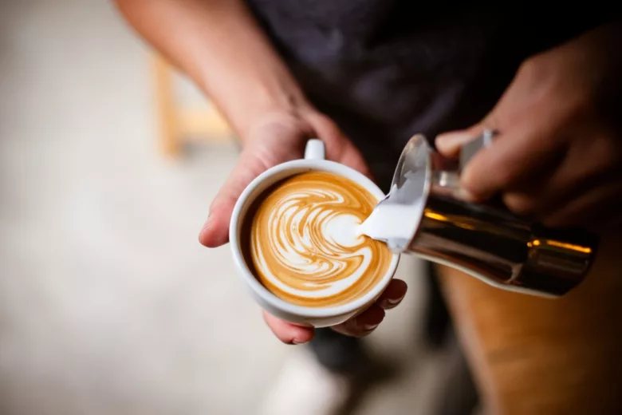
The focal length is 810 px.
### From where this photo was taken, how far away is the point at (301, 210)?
495 millimetres

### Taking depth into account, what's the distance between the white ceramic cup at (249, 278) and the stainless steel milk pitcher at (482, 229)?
130 millimetres

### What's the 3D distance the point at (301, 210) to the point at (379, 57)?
122 millimetres

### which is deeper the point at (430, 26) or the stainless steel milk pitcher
The point at (430, 26)

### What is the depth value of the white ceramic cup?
452 millimetres

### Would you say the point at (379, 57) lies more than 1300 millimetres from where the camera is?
No

